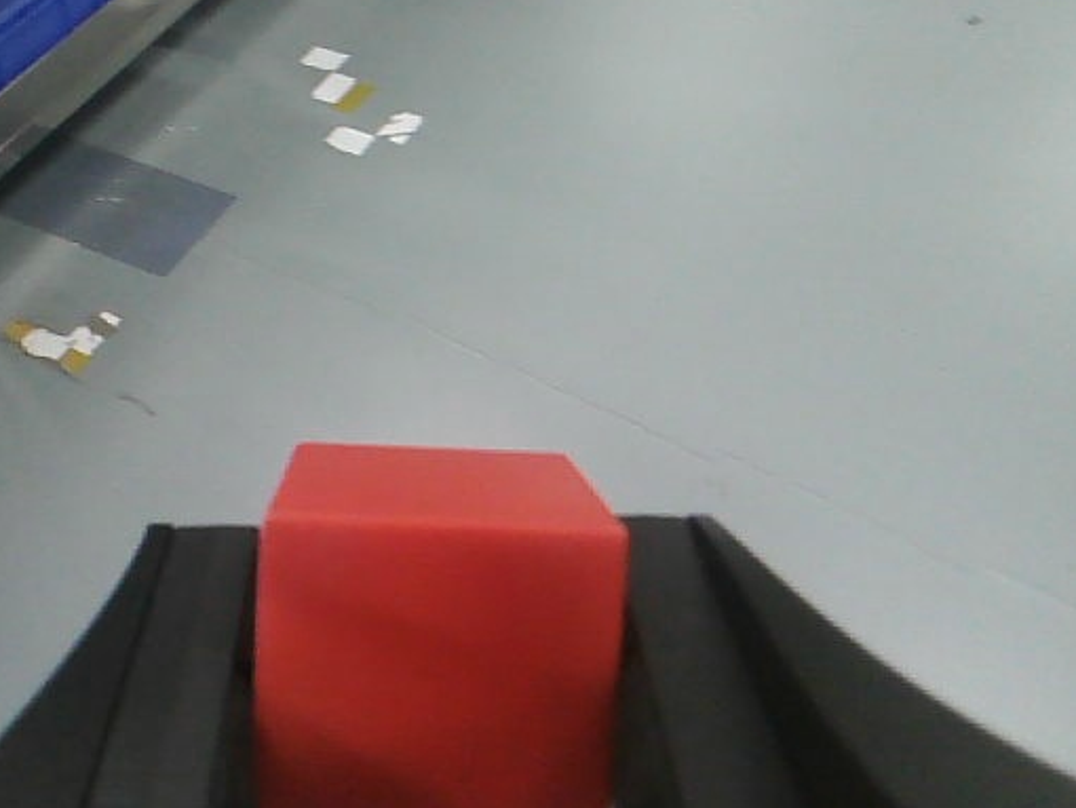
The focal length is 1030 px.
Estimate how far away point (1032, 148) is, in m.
1.435
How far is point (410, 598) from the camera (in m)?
0.095
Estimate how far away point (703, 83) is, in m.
1.634
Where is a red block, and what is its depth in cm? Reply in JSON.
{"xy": [444, 585], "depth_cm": 9.5}
